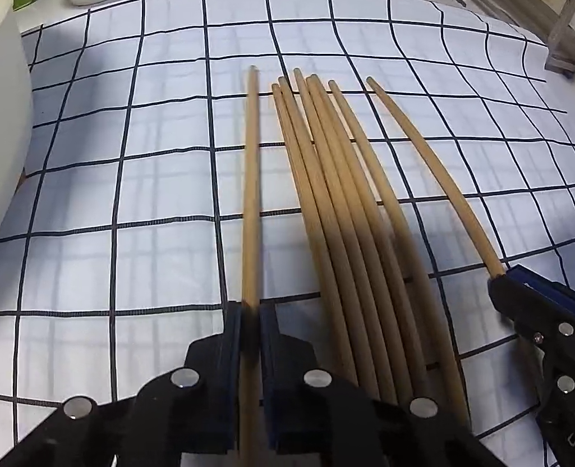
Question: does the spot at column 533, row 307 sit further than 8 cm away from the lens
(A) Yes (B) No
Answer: (A)

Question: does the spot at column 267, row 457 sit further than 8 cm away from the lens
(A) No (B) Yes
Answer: (B)

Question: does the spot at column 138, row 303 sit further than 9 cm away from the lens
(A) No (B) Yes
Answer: (B)

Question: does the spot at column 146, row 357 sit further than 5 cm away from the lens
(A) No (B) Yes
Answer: (B)

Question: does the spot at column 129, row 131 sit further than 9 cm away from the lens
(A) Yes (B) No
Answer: (A)

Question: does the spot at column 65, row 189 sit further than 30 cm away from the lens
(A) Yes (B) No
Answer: (B)

